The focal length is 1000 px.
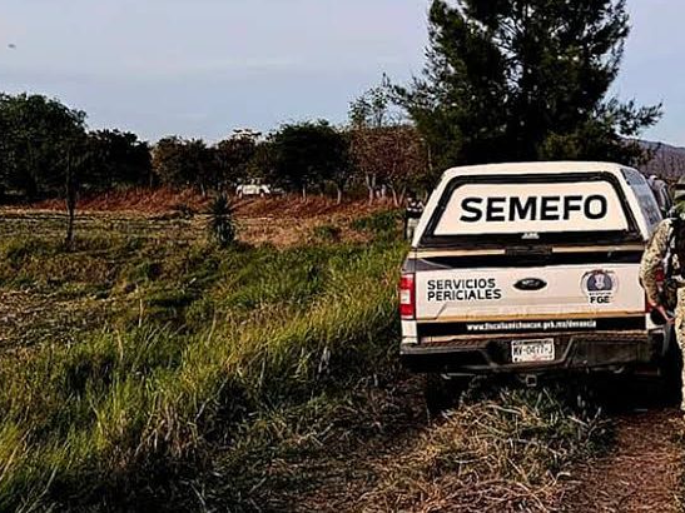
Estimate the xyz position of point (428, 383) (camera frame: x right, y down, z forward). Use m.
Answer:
(0.64, 0.94, 7.43)

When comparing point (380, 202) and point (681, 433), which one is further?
point (380, 202)

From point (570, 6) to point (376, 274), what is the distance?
18.6 m

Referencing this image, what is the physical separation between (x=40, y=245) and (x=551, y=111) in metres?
16.0

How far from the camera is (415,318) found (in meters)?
6.84

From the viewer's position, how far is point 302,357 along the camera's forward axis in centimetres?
783

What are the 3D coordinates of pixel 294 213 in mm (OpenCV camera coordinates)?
(-2227, -2024, 46990)

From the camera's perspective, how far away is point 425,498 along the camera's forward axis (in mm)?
5337

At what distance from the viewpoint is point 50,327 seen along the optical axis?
2040cm

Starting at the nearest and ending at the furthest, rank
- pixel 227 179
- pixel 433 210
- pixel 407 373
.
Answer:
1. pixel 433 210
2. pixel 407 373
3. pixel 227 179

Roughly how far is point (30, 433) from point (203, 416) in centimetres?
106

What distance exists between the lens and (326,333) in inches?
338

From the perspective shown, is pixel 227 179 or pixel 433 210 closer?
pixel 433 210

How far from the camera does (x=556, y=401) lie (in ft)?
22.8

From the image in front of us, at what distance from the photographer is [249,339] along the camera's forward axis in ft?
26.3

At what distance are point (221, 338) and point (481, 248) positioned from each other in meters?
2.96

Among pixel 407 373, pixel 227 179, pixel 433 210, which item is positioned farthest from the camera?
pixel 227 179

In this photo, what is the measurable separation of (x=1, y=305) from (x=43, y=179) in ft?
111

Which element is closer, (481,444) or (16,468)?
(16,468)

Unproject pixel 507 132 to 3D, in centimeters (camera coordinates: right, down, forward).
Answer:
(498, -376, 3006)

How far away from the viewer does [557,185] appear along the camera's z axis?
7.20 m

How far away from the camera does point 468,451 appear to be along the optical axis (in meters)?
6.05

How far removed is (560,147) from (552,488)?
23072mm
